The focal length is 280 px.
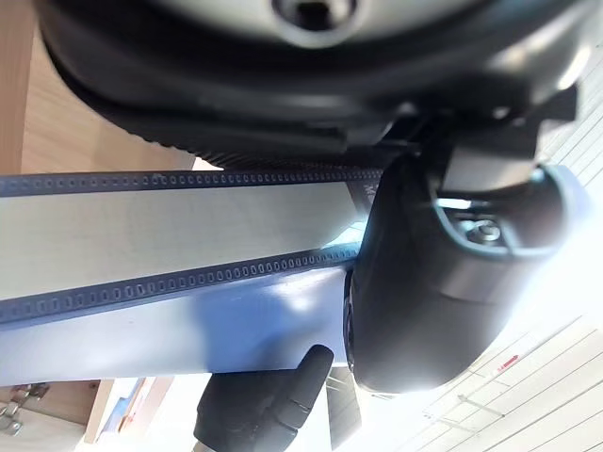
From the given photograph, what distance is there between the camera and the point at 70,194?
0.230ft

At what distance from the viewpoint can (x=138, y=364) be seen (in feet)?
0.349

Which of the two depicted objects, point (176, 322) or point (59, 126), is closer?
point (176, 322)

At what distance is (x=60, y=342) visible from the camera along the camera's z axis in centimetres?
8.3

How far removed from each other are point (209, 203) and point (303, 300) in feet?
0.147

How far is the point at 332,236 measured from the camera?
0.302 ft

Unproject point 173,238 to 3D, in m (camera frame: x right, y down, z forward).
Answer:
(-0.037, -0.001, 0.074)

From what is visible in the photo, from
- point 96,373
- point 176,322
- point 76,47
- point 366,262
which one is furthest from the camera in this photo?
point 96,373

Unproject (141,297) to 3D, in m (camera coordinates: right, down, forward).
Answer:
(-0.040, 0.013, 0.066)

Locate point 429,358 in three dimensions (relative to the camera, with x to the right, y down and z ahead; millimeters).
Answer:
(25, 25, 61)

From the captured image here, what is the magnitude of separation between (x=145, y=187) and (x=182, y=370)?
8.6 cm

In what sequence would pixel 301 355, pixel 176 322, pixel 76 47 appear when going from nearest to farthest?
pixel 76 47 → pixel 176 322 → pixel 301 355

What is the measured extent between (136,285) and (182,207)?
0.024 meters

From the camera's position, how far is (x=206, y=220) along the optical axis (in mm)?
80

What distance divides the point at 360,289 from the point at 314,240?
0.093 feet

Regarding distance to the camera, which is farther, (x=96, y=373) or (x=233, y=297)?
(x=96, y=373)

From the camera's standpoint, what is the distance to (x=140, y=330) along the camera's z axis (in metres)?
0.084

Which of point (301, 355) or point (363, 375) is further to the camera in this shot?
point (301, 355)

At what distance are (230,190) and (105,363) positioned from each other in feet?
0.251

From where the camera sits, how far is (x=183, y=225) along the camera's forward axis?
7.7cm

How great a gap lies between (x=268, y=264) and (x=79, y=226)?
0.153 feet

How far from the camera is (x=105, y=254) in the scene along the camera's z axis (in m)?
0.068

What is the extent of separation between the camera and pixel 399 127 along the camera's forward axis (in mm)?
49
